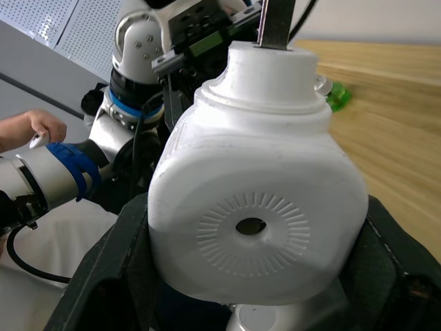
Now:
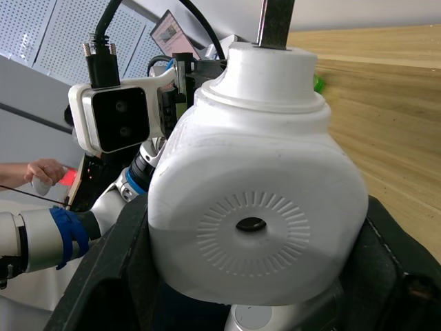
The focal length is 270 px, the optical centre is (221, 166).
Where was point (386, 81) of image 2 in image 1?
[416, 99]
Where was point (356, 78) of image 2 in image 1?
[384, 93]
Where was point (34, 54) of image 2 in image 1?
[58, 36]
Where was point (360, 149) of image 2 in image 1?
[382, 164]
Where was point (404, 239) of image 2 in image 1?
on the gripper
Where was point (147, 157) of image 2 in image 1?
hidden
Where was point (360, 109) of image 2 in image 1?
[386, 124]
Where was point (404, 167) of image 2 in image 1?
[427, 187]
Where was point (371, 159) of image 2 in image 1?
[393, 175]
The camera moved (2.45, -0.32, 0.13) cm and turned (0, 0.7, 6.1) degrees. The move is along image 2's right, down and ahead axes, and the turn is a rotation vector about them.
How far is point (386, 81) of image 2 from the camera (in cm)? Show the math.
Same point in image 1: (416, 99)
Lens distortion: small
With the camera's turn undone = (416, 99) rotated by (0, -0.7, -6.1) degrees = (403, 80)
Parallax in x = 403 - 386 = 17 px
Pixels from centre = 403 - 221 = 182 px
Depth = (focal length * move right - pixels from centre * move ahead) / parallax = (270 * 2.45 - 182 * 0.13) / 17 = (661.5 - 23.66) / 17 = 637.84 / 17 = 37.5 cm
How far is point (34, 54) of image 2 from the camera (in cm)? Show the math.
Same point in image 1: (58, 36)
Lens distortion: small
With the camera's turn undone = (58, 36) rotated by (0, -0.7, -6.1) degrees = (40, 53)
Parallax in x = 40 - 34 = 6 px, too small to triangulate
Estimated depth ~ 114.9 cm
